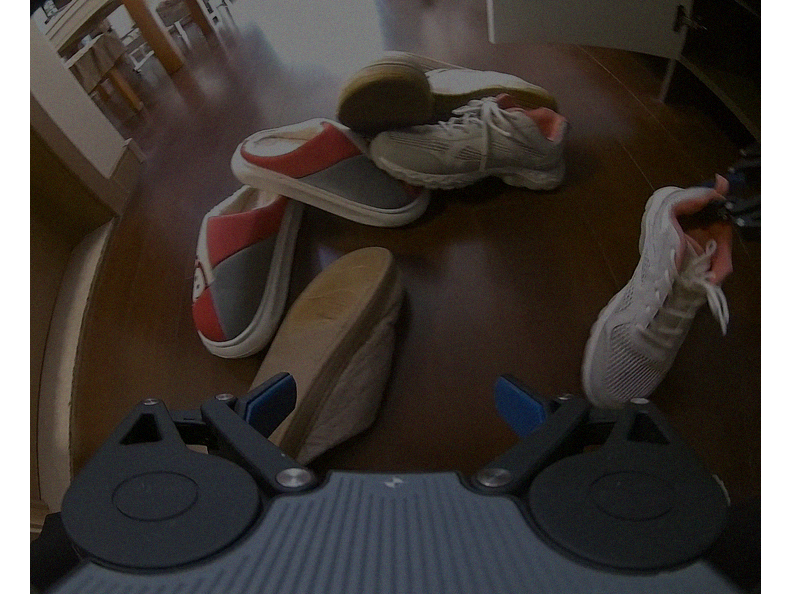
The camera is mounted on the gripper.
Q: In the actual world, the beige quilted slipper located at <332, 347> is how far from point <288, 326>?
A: 7.1 cm
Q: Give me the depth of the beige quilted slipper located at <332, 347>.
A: 29.2 cm
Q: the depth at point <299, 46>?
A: 76.2 cm
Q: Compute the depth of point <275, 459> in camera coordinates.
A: 6.9 cm
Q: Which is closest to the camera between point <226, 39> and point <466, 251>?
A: point <466, 251>
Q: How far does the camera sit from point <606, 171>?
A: 40.2 cm
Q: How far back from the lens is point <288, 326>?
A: 33.6 cm
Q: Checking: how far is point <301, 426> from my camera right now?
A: 27.2 cm
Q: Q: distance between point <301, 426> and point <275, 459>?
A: 22.1 cm
